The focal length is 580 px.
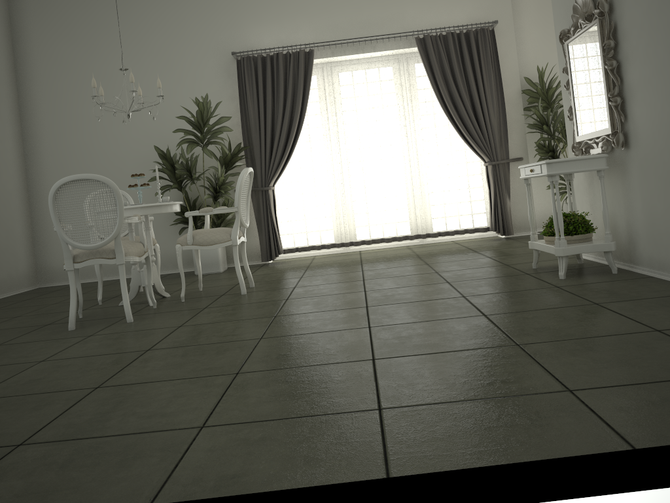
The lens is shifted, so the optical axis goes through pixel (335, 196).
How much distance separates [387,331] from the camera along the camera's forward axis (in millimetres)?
2953

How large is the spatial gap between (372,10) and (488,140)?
2200mm

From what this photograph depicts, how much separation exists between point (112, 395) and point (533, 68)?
6.73 metres

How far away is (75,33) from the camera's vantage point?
7439 millimetres

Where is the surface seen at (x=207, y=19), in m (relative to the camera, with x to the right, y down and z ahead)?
(-1.63, -2.26, 7.38)

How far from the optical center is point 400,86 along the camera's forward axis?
726 cm

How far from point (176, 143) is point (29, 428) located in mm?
5601

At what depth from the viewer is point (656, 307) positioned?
2822 millimetres

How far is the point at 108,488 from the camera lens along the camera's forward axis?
1.53 metres

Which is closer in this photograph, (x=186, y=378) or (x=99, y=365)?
(x=186, y=378)

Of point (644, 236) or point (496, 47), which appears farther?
point (496, 47)

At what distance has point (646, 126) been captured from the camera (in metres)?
3.55

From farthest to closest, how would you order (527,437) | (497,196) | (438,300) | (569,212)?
(497,196) → (569,212) → (438,300) → (527,437)

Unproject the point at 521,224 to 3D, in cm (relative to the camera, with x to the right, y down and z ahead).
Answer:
(234, 35, 725)

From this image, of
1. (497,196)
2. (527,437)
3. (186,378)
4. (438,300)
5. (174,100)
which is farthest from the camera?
(174,100)

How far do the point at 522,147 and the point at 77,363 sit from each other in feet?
19.1

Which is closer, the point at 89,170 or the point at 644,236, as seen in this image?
the point at 644,236

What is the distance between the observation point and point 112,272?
7.41m

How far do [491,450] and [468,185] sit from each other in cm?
585

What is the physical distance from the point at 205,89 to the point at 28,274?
3215mm

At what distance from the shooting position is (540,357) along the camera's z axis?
223cm

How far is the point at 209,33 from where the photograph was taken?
24.2 ft

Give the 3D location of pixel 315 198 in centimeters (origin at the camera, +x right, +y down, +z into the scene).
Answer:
(-24, 2, 723)
